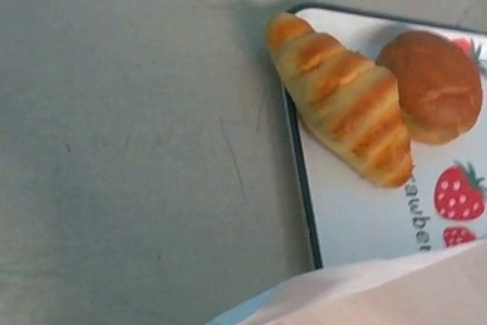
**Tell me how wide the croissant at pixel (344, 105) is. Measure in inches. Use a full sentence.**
The croissant at pixel (344, 105) is roughly 2.6 in across.

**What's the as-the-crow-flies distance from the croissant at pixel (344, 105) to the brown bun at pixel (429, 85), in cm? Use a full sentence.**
The distance separating the croissant at pixel (344, 105) and the brown bun at pixel (429, 85) is roughly 8.8 cm.

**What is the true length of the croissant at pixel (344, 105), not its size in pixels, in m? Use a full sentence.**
Along its longest axis, the croissant at pixel (344, 105) measures 0.135 m.

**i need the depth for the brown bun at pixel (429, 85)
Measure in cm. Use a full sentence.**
Seen from the camera, the brown bun at pixel (429, 85) lies at a depth of 44.4 cm.

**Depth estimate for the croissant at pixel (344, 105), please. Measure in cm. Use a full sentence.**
The croissant at pixel (344, 105) is at a depth of 39.7 cm.

